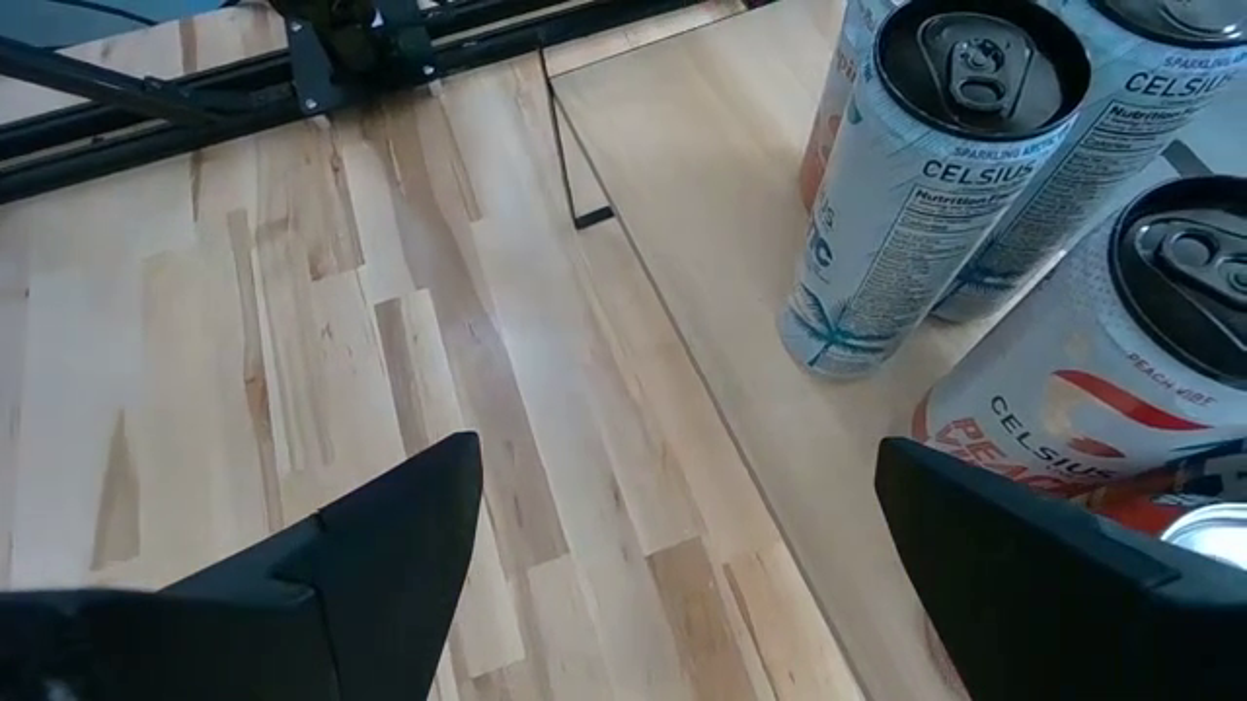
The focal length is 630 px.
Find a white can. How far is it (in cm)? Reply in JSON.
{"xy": [1094, 392], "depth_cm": 15.0}
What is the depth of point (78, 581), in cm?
41.1
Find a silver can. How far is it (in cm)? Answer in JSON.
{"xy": [977, 76], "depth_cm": 16.2}
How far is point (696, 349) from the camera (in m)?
0.303
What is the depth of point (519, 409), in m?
0.451
